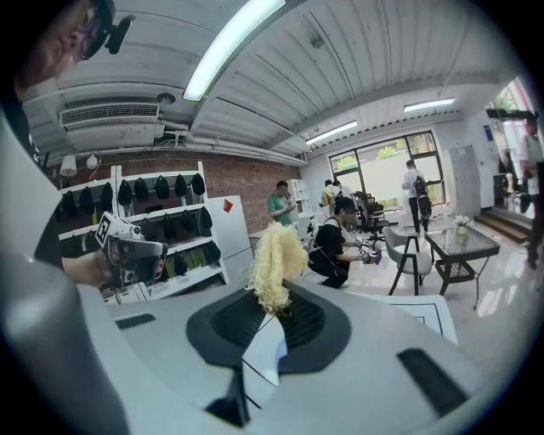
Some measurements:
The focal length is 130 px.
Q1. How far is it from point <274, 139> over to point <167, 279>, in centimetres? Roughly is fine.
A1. 337 centimetres

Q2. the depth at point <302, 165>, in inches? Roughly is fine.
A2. 166 inches

